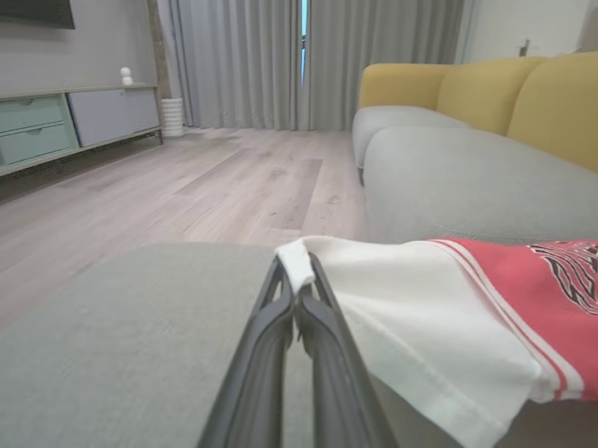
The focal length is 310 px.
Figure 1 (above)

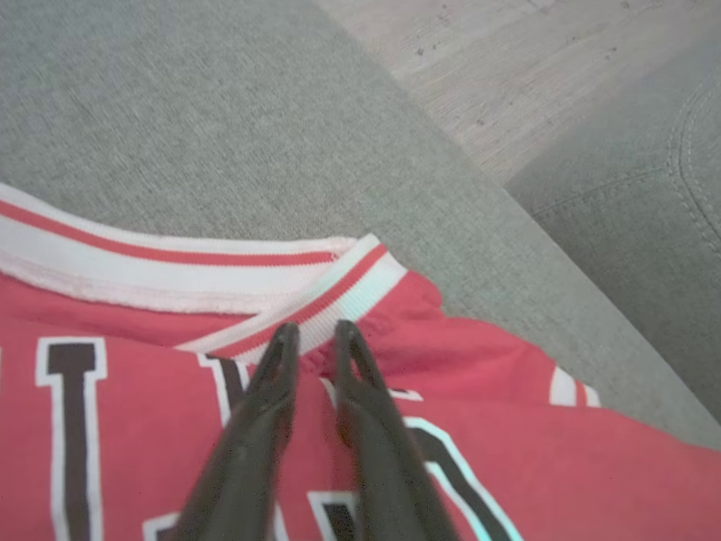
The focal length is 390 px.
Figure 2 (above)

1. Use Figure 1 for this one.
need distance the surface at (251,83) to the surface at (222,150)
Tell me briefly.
~1.24 m
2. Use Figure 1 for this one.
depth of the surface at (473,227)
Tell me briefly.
Depth: 0.50 m.
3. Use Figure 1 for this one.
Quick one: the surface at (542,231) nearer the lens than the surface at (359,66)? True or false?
true
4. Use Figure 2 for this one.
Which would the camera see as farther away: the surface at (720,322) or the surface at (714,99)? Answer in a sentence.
The farther one is the surface at (714,99).
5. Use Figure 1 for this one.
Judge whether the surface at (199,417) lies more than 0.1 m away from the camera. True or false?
true
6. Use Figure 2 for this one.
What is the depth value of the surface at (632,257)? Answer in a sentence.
That's 0.26 m.
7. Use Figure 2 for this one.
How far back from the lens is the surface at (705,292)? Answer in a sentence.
Its depth is about 0.24 m.
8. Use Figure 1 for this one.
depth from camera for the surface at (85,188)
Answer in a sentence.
The depth is 1.64 m.
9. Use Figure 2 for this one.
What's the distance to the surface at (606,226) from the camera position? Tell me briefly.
Close to 0.27 m.
